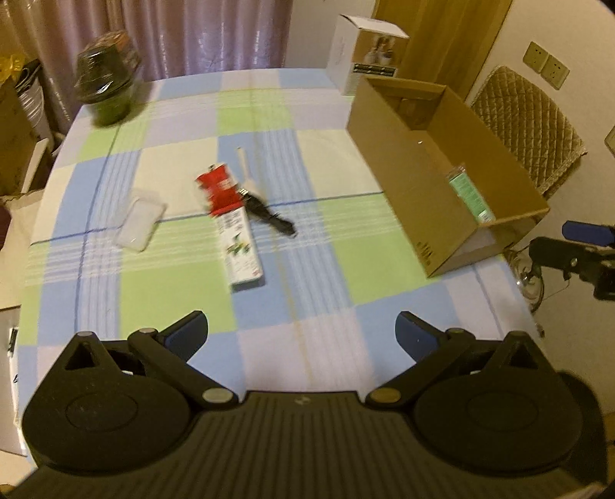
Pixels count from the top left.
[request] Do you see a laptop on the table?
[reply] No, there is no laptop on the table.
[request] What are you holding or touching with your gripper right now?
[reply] My gripper is empty and isn't touching anything.
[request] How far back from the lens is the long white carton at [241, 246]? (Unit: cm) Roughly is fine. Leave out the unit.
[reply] 34
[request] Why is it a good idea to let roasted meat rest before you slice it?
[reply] Resting helps the meat keep more of its juices when it is cut.
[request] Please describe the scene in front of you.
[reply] A table with a pastel checked cloth holds a few small items, including something red, a white carton and a dark slender object. An open brown cardboard box sits to the right, and a jar stands near the curtain at the far left. Two black gripper fingers reach in from the bottom of the view.
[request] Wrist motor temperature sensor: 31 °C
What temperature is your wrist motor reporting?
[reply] 31 °C
